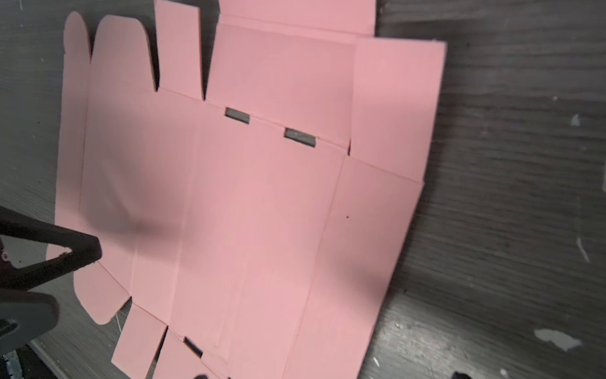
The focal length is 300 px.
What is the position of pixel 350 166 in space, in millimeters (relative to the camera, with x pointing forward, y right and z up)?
(138, 22, 9)

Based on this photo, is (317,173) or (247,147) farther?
(247,147)

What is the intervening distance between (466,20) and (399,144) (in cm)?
4.7

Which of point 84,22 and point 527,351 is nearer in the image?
point 527,351

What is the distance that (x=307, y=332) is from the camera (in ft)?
0.497

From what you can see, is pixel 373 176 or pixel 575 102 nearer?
pixel 575 102

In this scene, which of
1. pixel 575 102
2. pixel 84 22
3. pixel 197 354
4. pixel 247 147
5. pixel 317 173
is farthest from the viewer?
pixel 84 22

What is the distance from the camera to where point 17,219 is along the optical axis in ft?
0.652

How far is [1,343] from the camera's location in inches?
6.10

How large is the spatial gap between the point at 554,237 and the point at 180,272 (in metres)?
0.206

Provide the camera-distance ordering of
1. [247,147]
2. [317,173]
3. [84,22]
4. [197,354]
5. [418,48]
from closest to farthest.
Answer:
[418,48]
[317,173]
[247,147]
[197,354]
[84,22]

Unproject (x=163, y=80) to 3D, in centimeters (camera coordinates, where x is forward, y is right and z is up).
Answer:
(21.3, -8.9, 6.5)

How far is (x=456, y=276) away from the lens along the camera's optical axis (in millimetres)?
112

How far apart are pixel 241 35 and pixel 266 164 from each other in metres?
0.066

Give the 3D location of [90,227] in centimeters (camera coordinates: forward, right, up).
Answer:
(28.1, -18.2, -3.2)

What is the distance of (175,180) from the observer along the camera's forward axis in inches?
8.28

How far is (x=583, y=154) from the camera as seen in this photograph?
91 mm

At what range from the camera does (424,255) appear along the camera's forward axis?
119 mm

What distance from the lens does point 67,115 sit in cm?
29.7

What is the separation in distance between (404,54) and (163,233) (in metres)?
0.185

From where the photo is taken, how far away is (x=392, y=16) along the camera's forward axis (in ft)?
0.415

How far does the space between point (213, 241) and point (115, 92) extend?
142 millimetres

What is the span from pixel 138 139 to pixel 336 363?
197mm
